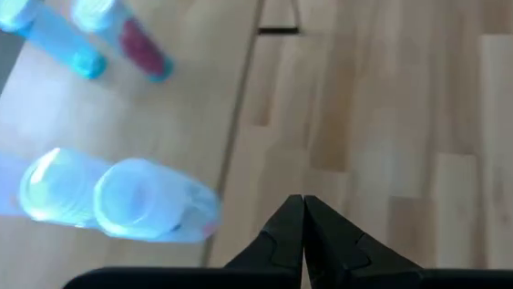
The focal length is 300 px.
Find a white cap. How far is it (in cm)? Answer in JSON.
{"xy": [97, 5], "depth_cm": 15.3}
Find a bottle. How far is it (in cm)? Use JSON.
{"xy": [20, 15], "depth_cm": 16.2}
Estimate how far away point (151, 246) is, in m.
0.17
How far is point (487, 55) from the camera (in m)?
0.31
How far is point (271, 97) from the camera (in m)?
0.35
